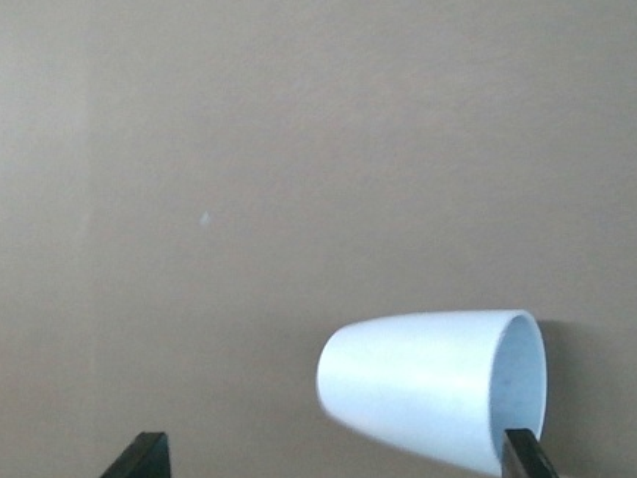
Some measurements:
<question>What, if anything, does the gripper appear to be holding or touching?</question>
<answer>Possibly the rim of a white cup.</answer>
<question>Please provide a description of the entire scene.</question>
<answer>A plain white cup lies on its side on a greyish-brown surface, with its open end facing right. Two dark gripper fingers are visible at the bottom edge of the view, and the right one overlaps the rim of the cup. The rest of the surface is largely bare, apart from a small pale speck.</answer>
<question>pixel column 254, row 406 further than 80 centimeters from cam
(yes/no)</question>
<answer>No.</answer>
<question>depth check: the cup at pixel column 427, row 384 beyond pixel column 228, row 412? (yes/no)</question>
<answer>No.</answer>
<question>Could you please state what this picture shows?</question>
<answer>The picture shows a white cup lying on its side on a greyish-brown surface, with the dark fingers of a gripper at the bottom edge.</answer>
